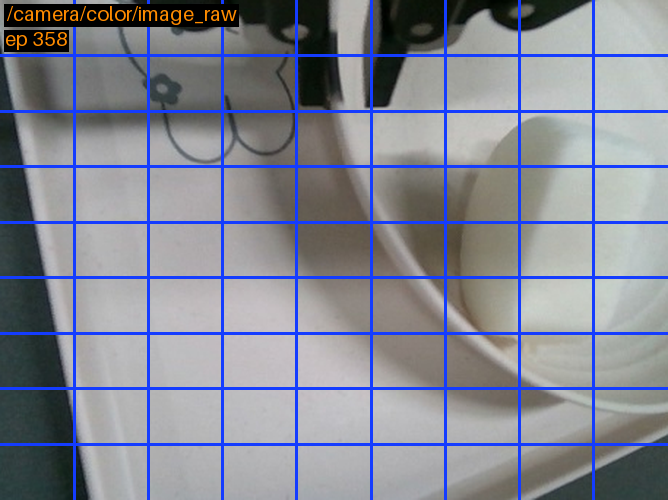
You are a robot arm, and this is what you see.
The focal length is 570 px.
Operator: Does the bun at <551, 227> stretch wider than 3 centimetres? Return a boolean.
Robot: true
